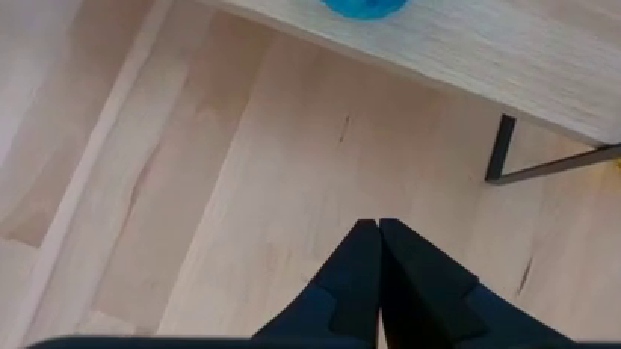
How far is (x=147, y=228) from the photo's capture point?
1.139 ft

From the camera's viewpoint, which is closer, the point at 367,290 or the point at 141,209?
the point at 367,290

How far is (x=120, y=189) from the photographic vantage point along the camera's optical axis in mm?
349

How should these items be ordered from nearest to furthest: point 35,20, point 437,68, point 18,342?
point 437,68 < point 18,342 < point 35,20

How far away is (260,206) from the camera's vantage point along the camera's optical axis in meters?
0.354

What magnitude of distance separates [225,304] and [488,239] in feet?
0.647

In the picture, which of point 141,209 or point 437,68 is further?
point 141,209

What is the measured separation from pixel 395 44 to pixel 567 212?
23.4cm

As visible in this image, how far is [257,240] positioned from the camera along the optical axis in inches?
13.83

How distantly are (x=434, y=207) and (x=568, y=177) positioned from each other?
112 mm

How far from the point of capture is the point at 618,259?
1.210 ft

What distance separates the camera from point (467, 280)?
0.074m

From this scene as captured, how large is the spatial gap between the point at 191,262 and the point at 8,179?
0.456 ft

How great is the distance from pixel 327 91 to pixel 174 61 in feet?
0.378

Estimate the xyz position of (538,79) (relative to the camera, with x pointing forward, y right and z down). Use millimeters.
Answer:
(226, 108, -45)

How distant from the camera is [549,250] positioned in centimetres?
36.5

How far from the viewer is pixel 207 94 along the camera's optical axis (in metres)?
0.361

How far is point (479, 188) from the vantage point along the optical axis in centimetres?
36.7

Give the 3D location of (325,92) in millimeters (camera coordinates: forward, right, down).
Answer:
(368, 12, -62)

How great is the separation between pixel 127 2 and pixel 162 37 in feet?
0.124

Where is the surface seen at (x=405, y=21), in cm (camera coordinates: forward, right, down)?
(22.5, 4.5, -7.2)

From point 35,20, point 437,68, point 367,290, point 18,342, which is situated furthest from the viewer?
point 35,20
